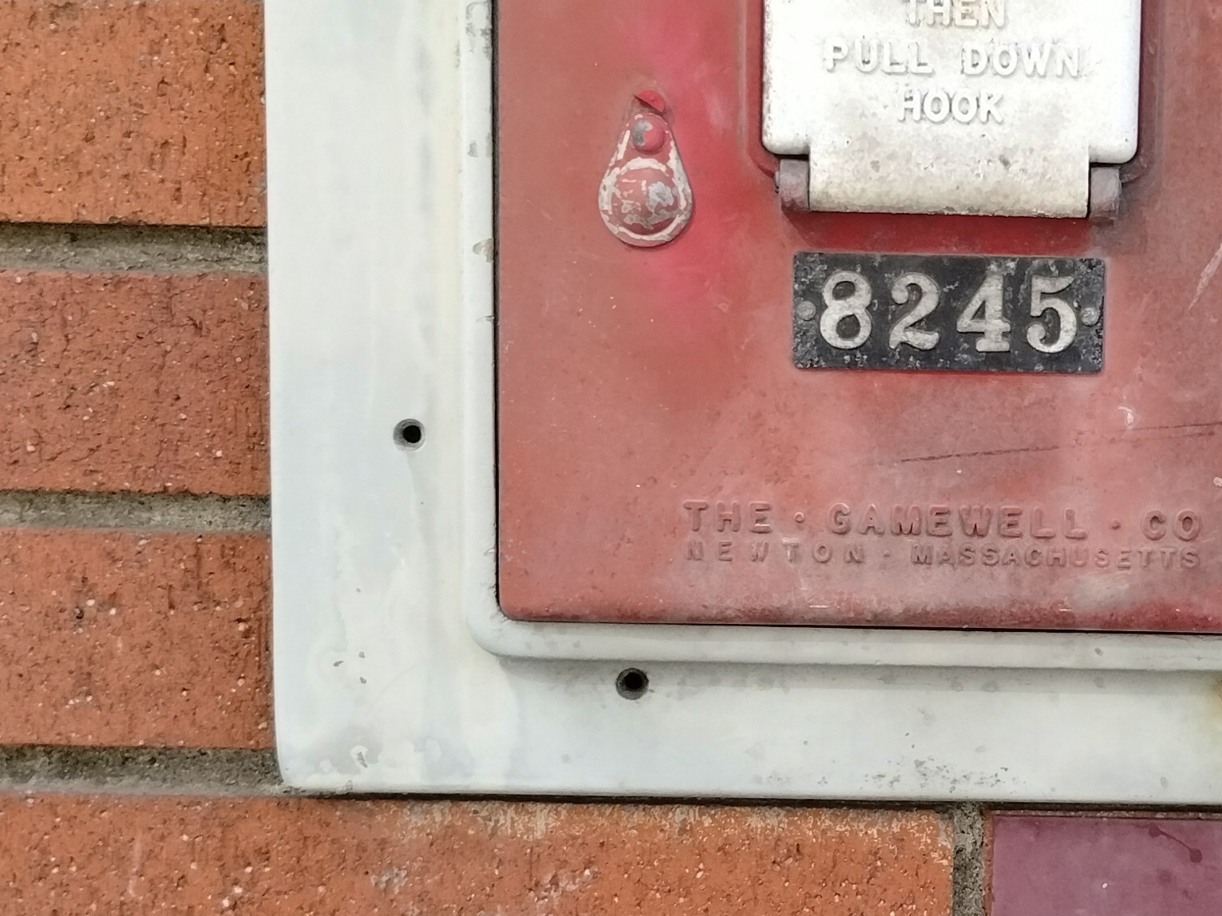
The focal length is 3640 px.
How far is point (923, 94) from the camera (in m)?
0.986
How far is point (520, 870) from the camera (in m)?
1.091
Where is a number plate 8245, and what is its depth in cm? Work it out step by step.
Pixel: (950, 312)
Opposite edges: (790, 309), (1103, 315)
Span in the image = sqrt((1103 - 790)^2 + (315 - 309)^2) = 313 px
Real span ≈ 8.7 cm
Distance = focal length * real span / span in the image = 3640 * 8.7 / 313 = 101.2 cm
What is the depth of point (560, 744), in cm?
107.2
